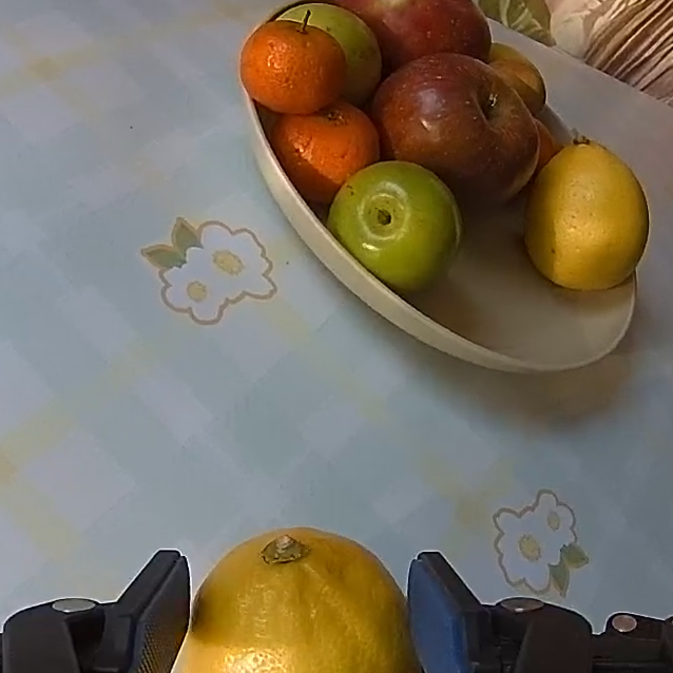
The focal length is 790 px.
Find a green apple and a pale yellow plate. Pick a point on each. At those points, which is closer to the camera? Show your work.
Green apple: pixel (395, 214), depth ~ 24.6 cm
Pale yellow plate: pixel (495, 314), depth ~ 30.6 cm
Depths: 24.6 < 30.6
Answer: green apple
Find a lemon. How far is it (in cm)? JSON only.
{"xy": [588, 214], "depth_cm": 30.2}
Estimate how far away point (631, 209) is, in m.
0.30
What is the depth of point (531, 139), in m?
0.28
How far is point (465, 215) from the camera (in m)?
0.30
